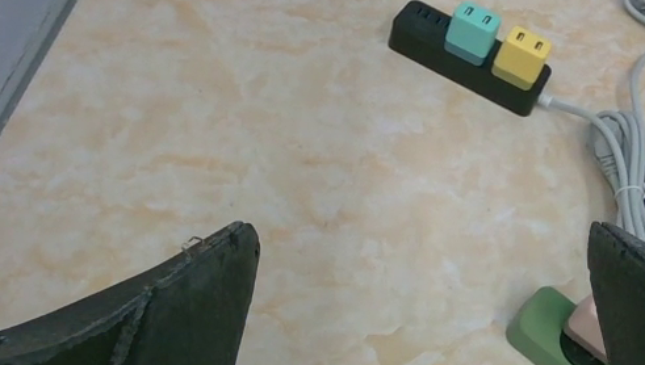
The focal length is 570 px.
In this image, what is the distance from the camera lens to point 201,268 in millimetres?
119

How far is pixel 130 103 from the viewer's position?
0.517 meters

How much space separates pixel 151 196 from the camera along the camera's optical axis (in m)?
0.470

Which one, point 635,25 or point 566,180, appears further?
point 635,25

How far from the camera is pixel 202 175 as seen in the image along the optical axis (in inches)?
18.90

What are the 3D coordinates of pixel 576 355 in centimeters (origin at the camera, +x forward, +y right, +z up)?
(37.4, 17.6, -12.1)

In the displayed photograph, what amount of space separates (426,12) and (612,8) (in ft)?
0.828

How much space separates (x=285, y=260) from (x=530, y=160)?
23.5cm

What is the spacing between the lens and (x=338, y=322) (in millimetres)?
418

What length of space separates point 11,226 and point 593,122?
18.70 inches

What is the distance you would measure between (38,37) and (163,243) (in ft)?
0.872

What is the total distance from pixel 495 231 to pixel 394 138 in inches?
4.80

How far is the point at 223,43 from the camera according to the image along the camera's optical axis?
1.828 ft

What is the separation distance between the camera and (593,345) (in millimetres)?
361

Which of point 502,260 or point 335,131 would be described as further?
point 335,131

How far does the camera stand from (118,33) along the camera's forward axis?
0.559m

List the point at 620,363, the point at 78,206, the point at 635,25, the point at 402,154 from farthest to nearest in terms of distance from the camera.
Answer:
the point at 635,25 → the point at 402,154 → the point at 78,206 → the point at 620,363

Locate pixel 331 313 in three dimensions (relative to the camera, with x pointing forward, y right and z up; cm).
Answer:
(42.1, 0.8, -9.5)

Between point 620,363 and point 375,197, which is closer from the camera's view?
point 620,363

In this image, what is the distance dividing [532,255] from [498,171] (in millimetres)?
83

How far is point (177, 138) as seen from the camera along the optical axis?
0.498 metres

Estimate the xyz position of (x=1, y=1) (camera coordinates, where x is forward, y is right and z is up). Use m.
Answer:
(0.541, -0.275, 0.158)

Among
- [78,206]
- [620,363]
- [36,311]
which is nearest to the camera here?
[620,363]
